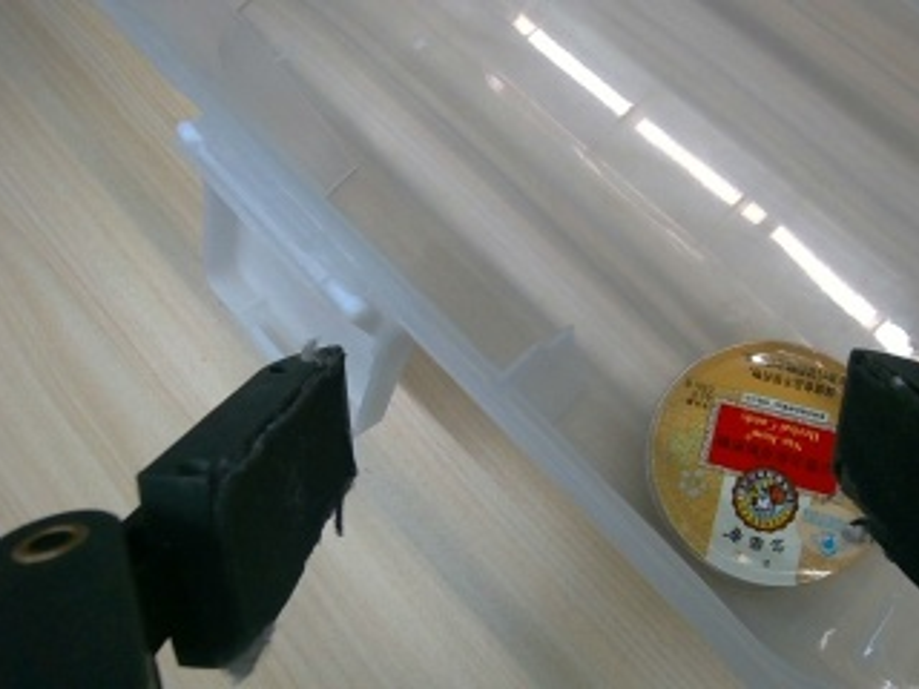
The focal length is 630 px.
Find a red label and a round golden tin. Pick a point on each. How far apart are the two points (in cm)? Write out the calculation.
Red label: pixel (762, 440), depth ≈ 17.7 cm
Round golden tin: pixel (756, 509), depth ≈ 17.3 cm
Gap across the image ≈ 1.9 cm
Depth gap = 17.7 − 17.3 = 0.4 cm
Total distance = √(gap across the image² + depth gap²) = √(1.9² + 0.4²) = 1.9 cm
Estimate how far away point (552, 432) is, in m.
0.21
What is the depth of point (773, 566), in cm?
16.9
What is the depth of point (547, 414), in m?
0.21
